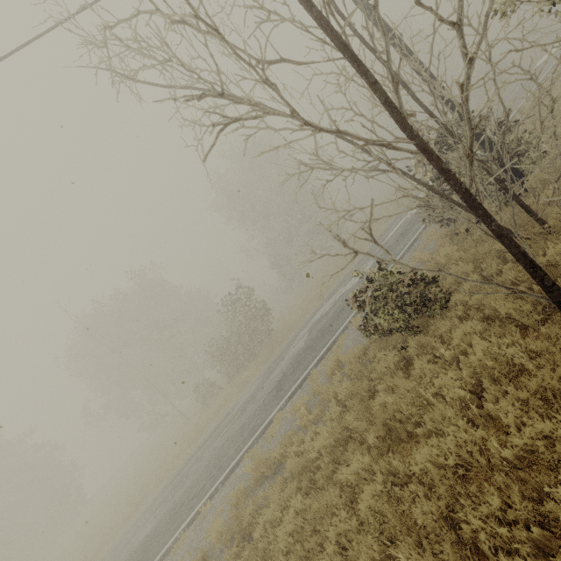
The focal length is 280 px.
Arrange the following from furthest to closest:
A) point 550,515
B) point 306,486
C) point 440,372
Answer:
point 306,486 → point 440,372 → point 550,515

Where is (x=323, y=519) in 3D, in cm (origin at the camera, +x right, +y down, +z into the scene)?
(74, 409, 480)

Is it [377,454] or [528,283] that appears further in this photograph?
[528,283]

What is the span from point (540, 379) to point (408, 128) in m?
3.77

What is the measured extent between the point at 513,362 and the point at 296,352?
9973 mm

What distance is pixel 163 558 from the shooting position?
8.61 metres

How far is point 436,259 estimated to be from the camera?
8664 mm

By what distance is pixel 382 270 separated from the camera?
702cm

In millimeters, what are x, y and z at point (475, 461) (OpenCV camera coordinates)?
(2569, 2385, 3695)

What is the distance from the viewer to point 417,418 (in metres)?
4.86

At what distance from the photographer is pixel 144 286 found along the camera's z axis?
95.6ft

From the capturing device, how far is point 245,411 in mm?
12906

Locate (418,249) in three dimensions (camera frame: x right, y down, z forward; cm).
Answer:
(575, -130, 1168)

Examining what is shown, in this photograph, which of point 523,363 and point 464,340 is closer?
point 523,363

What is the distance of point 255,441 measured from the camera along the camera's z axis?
9859 mm

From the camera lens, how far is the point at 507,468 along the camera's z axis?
133 inches

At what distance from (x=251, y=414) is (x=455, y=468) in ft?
31.1

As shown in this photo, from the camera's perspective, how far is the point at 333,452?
6.03m

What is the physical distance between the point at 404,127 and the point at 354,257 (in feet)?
7.81

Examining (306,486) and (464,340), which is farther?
(306,486)

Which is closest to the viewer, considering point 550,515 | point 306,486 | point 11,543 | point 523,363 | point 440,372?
point 550,515

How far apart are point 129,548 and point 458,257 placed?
16.3 m
